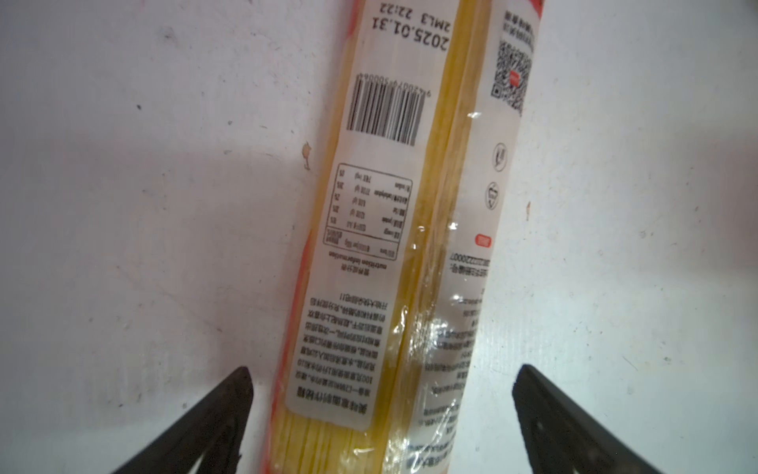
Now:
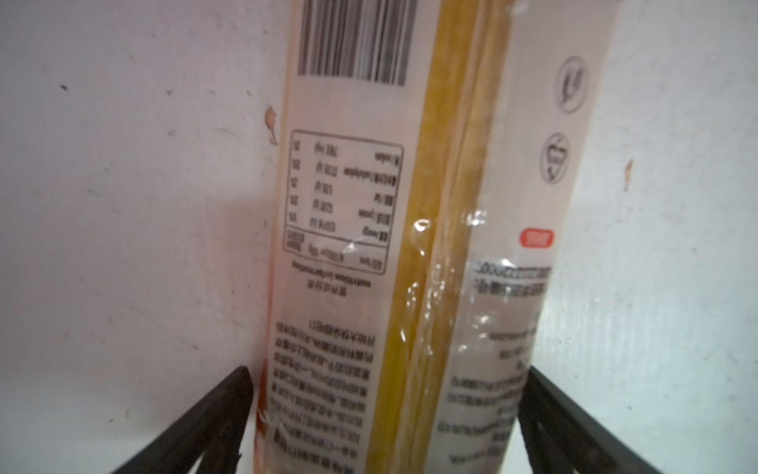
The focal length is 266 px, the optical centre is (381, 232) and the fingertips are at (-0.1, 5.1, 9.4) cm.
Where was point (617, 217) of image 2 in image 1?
[523, 236]
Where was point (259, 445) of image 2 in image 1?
[278, 408]
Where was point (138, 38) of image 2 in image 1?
[210, 80]
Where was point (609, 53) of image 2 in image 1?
[516, 139]
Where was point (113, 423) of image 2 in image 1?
[123, 408]
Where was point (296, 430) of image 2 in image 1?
[323, 379]
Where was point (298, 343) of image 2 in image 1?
[328, 312]
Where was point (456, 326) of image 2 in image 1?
[439, 294]
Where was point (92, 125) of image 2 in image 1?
[158, 139]
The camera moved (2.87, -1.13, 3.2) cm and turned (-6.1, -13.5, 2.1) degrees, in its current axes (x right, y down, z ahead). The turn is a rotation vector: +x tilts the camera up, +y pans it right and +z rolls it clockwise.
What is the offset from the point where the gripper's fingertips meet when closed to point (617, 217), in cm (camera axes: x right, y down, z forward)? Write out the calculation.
In image 1: (523, 236)
Lens distortion: small, but non-square pixels can throw off triangulation
Depth: about 9.3 cm
Right of the camera = (x - centre x) * depth / focal length = (617 - 381) * 9.3 / 266 = 8.3 cm
Down from the camera = (y - centre y) * depth / focal length = (217 - 232) * 9.3 / 266 = -0.5 cm
From the fingertips = (right, down, depth) - fingertips = (8.3, -0.5, 9.3) - (-0.1, 5.1, 9.4) = (8.4, -5.6, -0.1) cm
Between the fingers? no
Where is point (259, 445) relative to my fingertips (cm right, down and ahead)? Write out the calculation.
In image 1: (278, 408)
Lens distortion: small
Without the rotation = (278, 408) rotated by (6.1, 13.5, -2.1) degrees = (354, 364)
Disparity in x = 354 - 259 = 95 px
Pixels from centre = 354 - 381 = -27 px
Depth = (focal length * move right - pixels from centre * move ahead) / disparity = (266 * 2.87 - (-27) * 3.2) / 95 = (763.42 - (-86.4)) / 95 = 849.82 / 95 = 8.9 cm
Right of the camera: about -4.1 cm
Down from the camera: about 6.7 cm
From the fingertips = (right, down, depth) - fingertips = (-4.1, 6.7, 8.9) - (-0.1, 5.1, 9.4) = (-4.0, 1.6, -0.5) cm
Between the fingers? maybe
